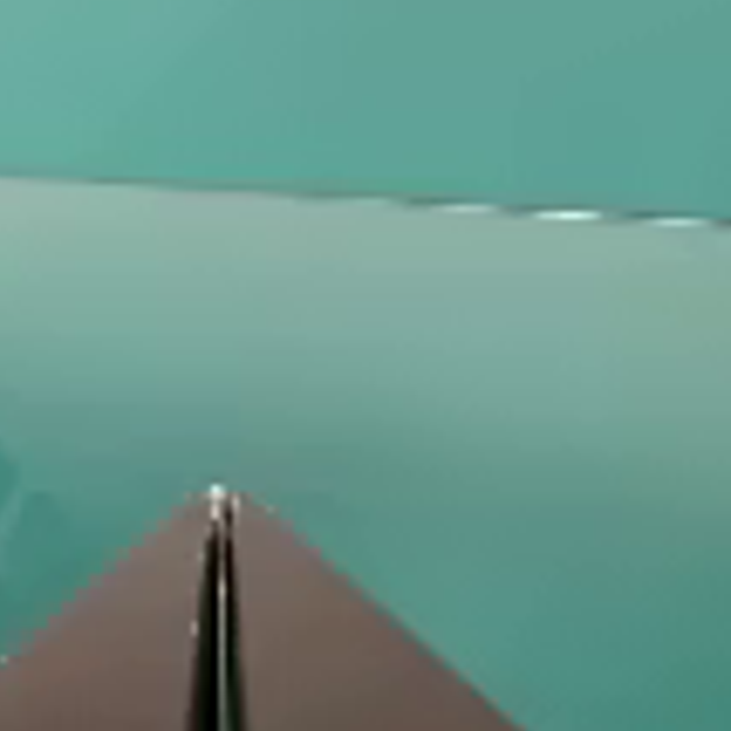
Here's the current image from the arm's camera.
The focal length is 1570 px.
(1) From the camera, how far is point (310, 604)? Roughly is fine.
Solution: I'd estimate 14 cm.
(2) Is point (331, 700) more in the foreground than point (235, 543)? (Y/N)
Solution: Y.
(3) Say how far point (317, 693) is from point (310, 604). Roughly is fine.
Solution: Around 2 cm, point to point.
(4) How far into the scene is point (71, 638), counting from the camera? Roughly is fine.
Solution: Close to 13 cm.
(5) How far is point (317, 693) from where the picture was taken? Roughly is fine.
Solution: Close to 12 cm.
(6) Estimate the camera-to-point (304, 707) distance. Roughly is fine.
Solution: 12 cm.
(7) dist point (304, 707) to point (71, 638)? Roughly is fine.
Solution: Somewhere around 2 cm.
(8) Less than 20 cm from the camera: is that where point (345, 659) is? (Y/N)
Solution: Y.
